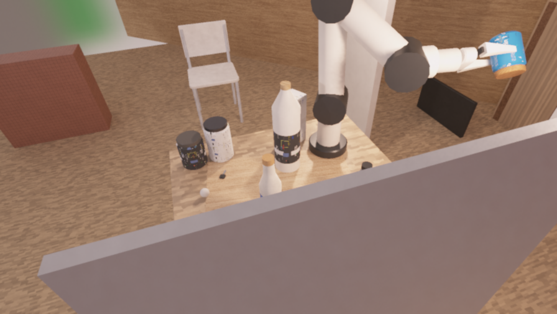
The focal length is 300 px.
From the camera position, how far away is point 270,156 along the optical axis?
2.427 ft

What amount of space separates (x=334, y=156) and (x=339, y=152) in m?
0.02

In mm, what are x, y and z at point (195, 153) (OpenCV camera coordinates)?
(-281, -12, 1015)

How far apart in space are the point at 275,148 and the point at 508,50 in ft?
2.23

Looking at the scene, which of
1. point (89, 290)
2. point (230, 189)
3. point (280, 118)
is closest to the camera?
point (89, 290)

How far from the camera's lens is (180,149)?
1001mm

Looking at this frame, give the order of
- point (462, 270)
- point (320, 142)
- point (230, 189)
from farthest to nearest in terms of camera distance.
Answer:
point (320, 142)
point (230, 189)
point (462, 270)

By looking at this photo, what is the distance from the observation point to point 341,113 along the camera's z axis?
0.96 meters

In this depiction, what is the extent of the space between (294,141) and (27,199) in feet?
7.82

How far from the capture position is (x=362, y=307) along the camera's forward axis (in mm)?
527

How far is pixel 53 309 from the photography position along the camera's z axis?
162.4cm

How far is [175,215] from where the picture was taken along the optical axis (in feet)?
2.97

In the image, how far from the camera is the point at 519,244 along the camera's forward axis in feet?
1.94

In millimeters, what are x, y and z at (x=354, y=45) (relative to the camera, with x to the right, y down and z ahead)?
(516, -756, 2032)

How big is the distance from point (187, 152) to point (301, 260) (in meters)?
0.73

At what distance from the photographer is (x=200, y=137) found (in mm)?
1019

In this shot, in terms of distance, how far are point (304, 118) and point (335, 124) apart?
0.447 feet

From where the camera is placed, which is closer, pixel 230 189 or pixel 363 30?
pixel 363 30

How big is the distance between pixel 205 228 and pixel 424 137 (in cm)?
274.8

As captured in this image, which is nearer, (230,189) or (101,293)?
(101,293)

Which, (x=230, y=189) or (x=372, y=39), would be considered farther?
(x=230, y=189)

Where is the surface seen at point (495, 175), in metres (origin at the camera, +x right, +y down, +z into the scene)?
(0.281, 0.024, 0.389)

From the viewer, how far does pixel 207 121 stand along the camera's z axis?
3.370 ft
